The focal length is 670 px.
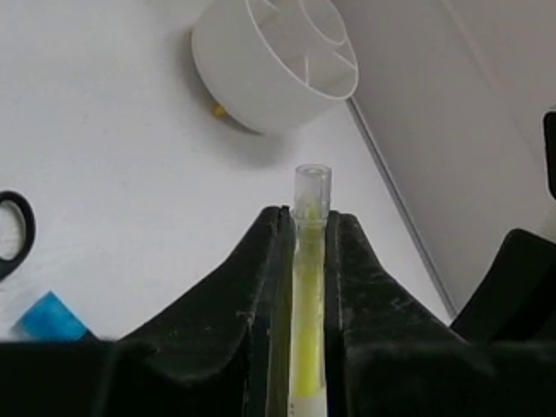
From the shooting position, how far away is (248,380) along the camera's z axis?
0.068 metres

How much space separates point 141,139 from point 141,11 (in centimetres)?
14.1

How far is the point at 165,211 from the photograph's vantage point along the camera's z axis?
0.524m

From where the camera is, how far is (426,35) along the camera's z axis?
0.815 metres

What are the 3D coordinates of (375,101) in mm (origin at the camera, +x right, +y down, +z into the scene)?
(129, -141, 866)

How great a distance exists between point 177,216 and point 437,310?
1.168ft

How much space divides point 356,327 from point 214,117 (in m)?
0.547

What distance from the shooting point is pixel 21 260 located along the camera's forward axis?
41.7cm

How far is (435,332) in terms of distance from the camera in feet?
0.264

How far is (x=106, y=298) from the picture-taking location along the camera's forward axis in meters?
0.455

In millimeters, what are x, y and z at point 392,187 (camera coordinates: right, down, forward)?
(140, -26, 805)

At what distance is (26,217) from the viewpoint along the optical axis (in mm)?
431

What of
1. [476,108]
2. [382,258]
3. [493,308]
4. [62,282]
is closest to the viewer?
[493,308]

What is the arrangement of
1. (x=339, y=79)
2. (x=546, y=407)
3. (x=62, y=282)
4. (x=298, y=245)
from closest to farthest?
(x=546, y=407) → (x=298, y=245) → (x=62, y=282) → (x=339, y=79)

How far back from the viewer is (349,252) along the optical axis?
0.114m

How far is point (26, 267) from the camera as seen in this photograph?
1.393 feet

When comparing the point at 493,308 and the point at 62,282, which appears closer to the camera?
the point at 493,308

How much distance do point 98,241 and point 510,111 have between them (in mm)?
509

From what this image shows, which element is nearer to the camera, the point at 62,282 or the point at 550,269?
the point at 550,269

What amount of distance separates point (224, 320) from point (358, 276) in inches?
0.97

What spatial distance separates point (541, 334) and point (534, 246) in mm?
34

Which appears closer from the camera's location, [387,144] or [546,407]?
[546,407]

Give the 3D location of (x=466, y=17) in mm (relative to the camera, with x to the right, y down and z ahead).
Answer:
(229, -231, 780)
